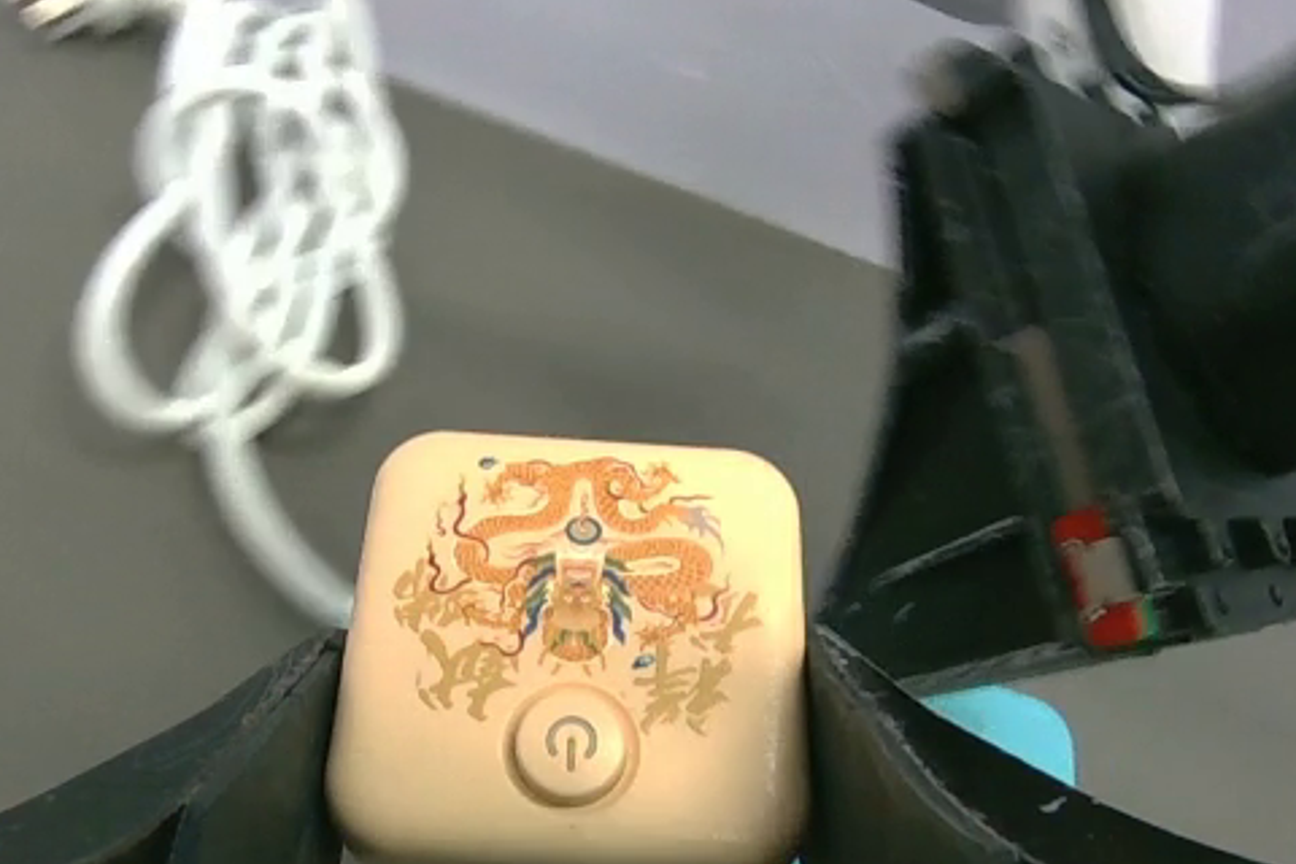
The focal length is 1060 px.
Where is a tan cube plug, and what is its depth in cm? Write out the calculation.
Location: (568, 743)
Edges: (345, 670), (800, 702)
Size in pixels = sqrt((800 - 345)^2 + (702 - 670)^2) = 456 px
Actual size: about 5.2 cm
Depth = focal length * actual size / size in pixels = 1060 * 5.2 / 456 = 12.1 cm
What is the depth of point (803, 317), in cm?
34.9
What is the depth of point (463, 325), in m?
0.314
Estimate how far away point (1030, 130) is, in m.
0.158
